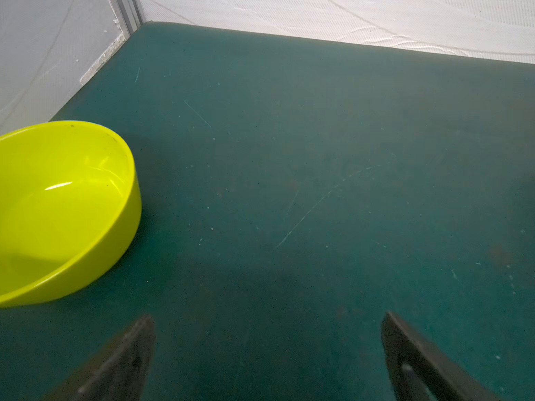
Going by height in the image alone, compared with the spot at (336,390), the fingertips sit higher.
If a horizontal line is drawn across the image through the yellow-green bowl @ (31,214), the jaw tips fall below it.
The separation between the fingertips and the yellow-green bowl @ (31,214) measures 19.1 centimeters.
